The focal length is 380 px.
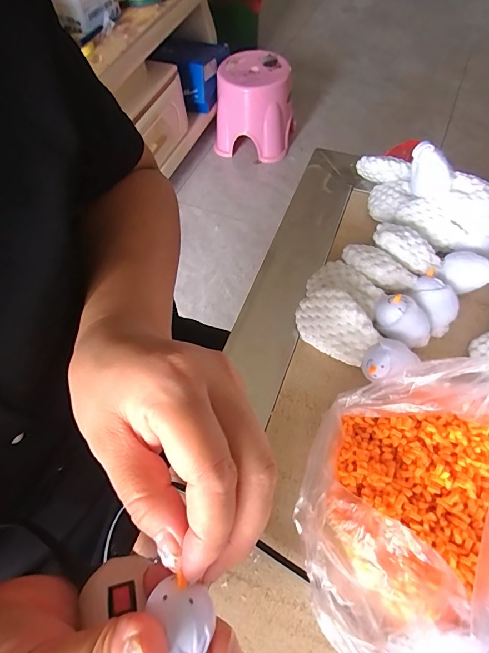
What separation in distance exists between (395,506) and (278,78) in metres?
1.436

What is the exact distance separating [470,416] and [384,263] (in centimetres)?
11.4

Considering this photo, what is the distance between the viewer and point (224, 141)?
4.718 feet

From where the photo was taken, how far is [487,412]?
224 millimetres

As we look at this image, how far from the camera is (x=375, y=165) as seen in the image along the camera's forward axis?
331 mm

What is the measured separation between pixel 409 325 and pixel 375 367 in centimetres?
3.8

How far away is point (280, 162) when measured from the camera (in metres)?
1.432

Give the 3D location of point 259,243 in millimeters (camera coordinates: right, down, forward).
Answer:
(49, -276, 1279)

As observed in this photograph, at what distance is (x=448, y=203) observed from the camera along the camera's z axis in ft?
0.954

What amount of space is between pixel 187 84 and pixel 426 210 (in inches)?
50.19

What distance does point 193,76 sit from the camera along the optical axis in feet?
4.181

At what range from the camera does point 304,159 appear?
1.395 metres

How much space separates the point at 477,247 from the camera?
11.31 inches

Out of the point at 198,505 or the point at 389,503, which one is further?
the point at 389,503

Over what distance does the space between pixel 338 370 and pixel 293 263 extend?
3.94 inches

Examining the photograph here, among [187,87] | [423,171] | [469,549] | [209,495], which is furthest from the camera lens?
[187,87]

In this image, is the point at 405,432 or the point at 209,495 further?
the point at 405,432

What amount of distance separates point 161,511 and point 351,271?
0.209 meters

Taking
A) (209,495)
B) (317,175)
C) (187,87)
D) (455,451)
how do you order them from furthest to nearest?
(187,87), (317,175), (455,451), (209,495)

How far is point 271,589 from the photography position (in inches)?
8.29

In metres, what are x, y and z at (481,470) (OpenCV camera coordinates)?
(0.136, 0.083, 0.219)

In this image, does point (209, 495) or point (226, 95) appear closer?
point (209, 495)

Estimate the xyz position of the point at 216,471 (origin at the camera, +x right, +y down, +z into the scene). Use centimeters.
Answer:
(-0.9, 4.9, 12.8)
